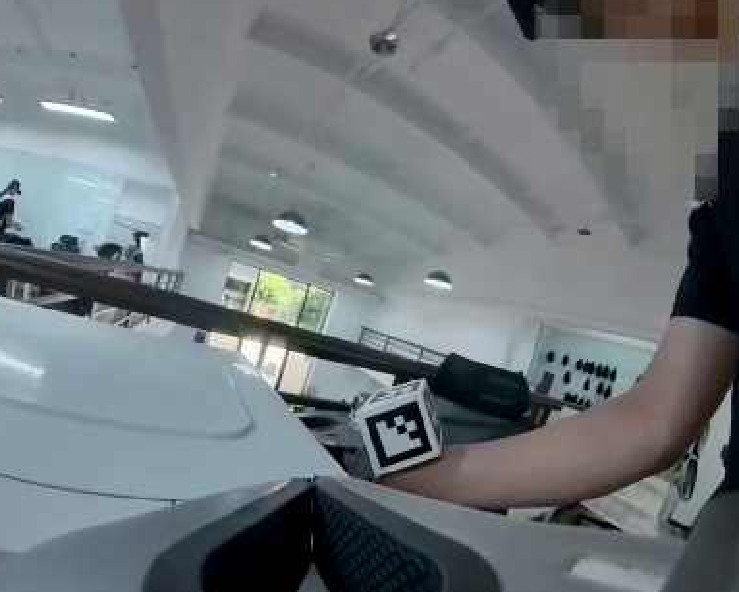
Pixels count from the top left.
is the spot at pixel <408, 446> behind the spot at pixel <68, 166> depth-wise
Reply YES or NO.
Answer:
NO
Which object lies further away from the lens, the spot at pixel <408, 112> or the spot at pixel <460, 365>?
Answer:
the spot at pixel <408, 112>
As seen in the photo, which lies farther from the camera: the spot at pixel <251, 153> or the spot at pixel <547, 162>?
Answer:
the spot at pixel <251, 153>
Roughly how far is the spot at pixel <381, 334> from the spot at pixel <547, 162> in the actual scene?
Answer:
4.17 m
